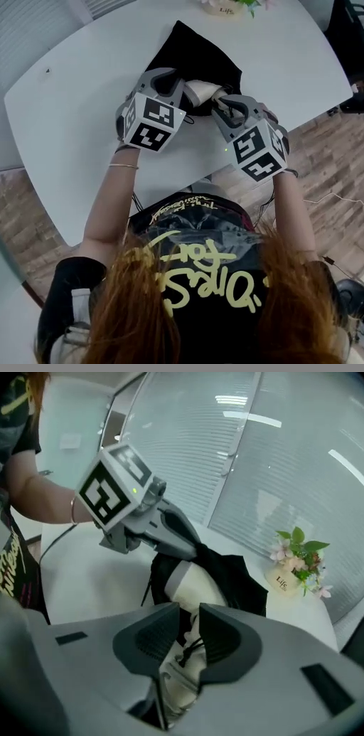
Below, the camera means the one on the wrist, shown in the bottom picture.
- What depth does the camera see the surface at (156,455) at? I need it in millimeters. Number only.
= 547
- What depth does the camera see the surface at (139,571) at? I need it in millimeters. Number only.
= 220
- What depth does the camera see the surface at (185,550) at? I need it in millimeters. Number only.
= 157
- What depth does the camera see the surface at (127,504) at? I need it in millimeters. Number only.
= 86
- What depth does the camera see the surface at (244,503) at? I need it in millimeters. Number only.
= 409
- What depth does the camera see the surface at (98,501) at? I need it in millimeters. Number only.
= 85
